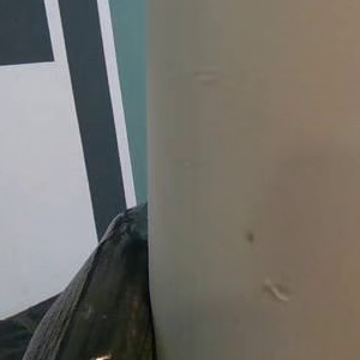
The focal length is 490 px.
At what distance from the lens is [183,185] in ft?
0.188

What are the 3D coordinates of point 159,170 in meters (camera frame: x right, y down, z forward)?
(-0.003, -0.001, 0.060)

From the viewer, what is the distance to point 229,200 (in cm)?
5.5

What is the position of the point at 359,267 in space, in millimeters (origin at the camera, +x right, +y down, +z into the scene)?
(21, 10, 55)

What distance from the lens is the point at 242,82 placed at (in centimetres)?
5.4

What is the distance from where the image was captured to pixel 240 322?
5.6 centimetres

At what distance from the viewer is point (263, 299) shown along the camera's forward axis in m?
0.055

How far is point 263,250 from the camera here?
5.4cm

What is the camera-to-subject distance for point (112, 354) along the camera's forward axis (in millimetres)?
55

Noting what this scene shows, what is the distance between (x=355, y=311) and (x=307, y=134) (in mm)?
22

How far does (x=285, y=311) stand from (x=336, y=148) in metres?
0.020

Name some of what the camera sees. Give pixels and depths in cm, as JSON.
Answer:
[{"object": "leg", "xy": [276, 207], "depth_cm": 5.4}]

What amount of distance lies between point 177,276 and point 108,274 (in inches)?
0.44

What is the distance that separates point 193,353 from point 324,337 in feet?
0.053

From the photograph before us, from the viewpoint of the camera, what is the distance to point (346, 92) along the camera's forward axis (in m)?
0.053
